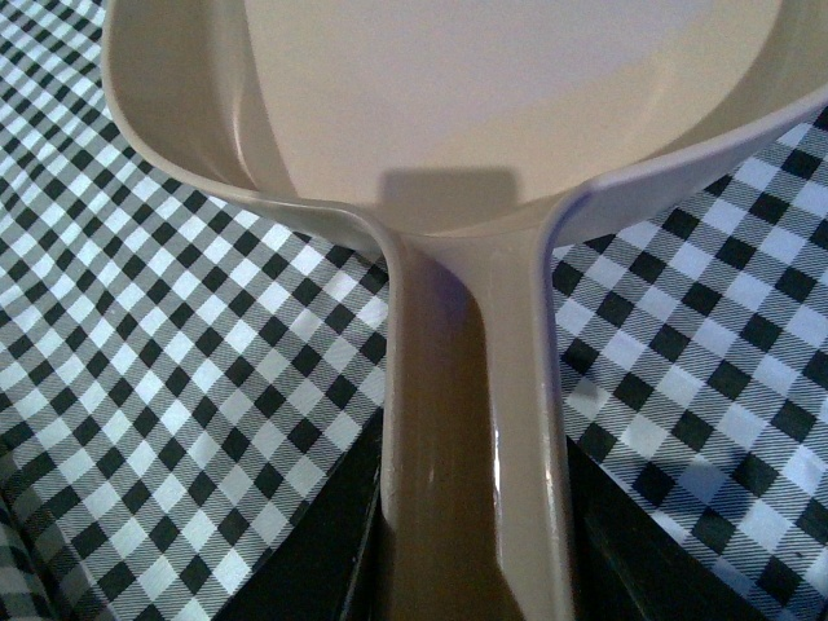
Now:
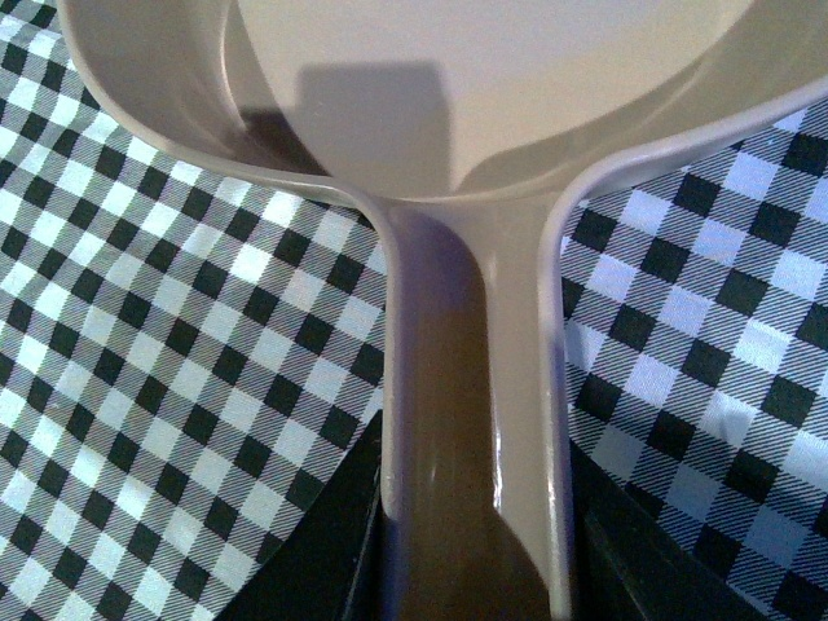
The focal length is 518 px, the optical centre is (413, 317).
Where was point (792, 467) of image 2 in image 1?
[624, 440]
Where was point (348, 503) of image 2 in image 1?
on the gripper
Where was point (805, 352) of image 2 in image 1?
[650, 359]
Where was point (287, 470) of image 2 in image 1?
[263, 383]
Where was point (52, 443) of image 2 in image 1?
[102, 338]
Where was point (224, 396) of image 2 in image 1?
[233, 324]
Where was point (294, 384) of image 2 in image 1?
[284, 324]
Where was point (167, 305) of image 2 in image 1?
[212, 256]
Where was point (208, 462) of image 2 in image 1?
[209, 369]
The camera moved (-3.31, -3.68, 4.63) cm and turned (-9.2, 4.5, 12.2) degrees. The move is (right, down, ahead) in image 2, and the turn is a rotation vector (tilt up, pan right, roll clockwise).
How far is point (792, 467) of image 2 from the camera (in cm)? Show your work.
Match in image 1: (624, 440)
Lens distortion: small
With the camera's turn undone = (624, 440) rotated by (9.2, -4.5, -12.2) degrees = (586, 312)
Parallax in x = 586 − 792 = -206 px
Pixels from centre = 586 − 413 = 173 px
Depth = (focal length × move right − pixels from centre × move ahead) / parallax = (518 × (-3.31) − 173 × 4.63) / (-206) = (-1714.58 − 800.99) / (-206) = -2515.57 / (-206) = 12.2 cm
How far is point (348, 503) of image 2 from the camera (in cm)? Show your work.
Match in image 1: it moves with the camera, so can't triangulate
Depth by eye ≈ 7.4 cm
